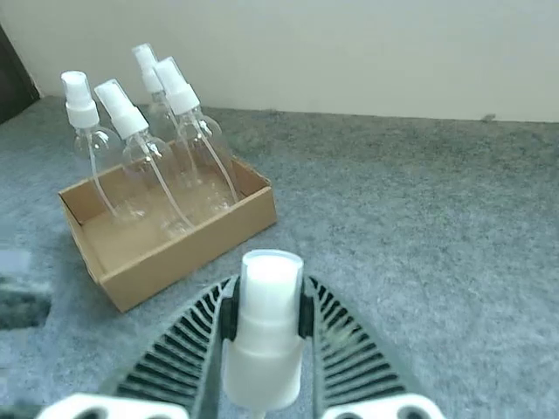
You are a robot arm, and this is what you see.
[request] Distance of the surface at 334,58 from camera < 0.36 m?
A. No
B. Yes
[reply] A
[request] Work out which of the surface at 152,27 and the surface at 241,238 is closer to the camera.
A. the surface at 152,27
B. the surface at 241,238
[reply] B
[request] Do you think the surface at 65,339 or the surface at 462,40 is closer to the camera?
A. the surface at 462,40
B. the surface at 65,339
[reply] B
[request] how far away is the surface at 169,266 from the camera in this shot
A. 0.306 m
B. 0.595 m
C. 1.156 m
[reply] A
[request] Please report the distance between the lens and the surface at 460,259.
A. 1.148 m
B. 0.732 m
C. 0.297 m
D. 0.466 m
[reply] C
[request] Determine the distance from the surface at 65,339 to the surface at 462,40.
A. 0.444 m
B. 0.309 m
[reply] A
